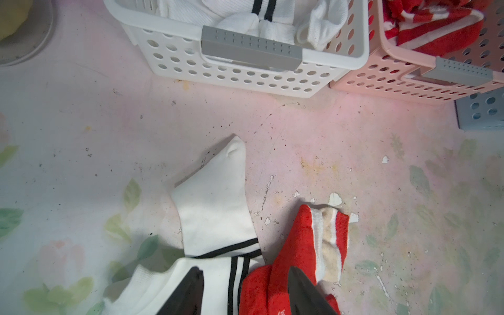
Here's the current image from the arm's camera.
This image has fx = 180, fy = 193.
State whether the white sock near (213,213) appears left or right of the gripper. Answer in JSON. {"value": "left"}
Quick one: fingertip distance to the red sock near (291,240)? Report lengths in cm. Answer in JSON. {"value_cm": 11.1}
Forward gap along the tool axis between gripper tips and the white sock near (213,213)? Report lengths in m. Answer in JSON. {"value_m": 0.091}
